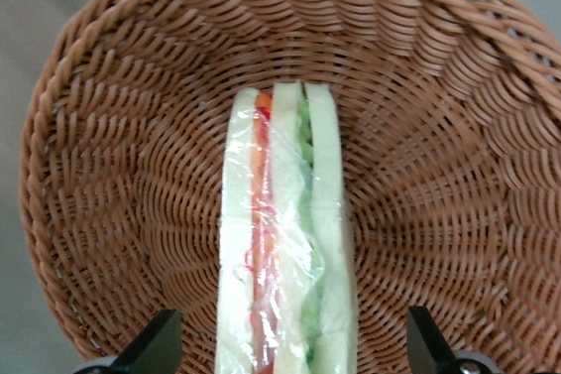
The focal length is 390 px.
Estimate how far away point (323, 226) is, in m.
0.150
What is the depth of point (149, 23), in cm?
17.4
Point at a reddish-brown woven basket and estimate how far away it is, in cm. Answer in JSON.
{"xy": [477, 157], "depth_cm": 19.6}
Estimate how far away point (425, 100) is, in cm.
19.3
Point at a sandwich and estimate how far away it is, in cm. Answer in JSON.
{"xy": [284, 256], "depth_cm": 14.2}
